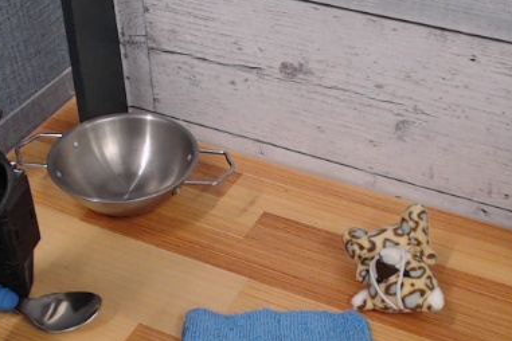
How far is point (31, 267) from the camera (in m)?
0.486
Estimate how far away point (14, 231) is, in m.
0.403
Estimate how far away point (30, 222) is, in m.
0.420
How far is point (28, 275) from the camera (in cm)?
48.5
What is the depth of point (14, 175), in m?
0.396
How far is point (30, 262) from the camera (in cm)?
48.1
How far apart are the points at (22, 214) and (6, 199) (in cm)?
2.1
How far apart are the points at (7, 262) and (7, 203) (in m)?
0.037
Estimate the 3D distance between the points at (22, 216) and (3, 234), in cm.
1.5
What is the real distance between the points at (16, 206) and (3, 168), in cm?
1.9
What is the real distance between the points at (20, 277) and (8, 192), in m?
0.108
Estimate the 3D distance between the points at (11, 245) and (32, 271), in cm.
8.5
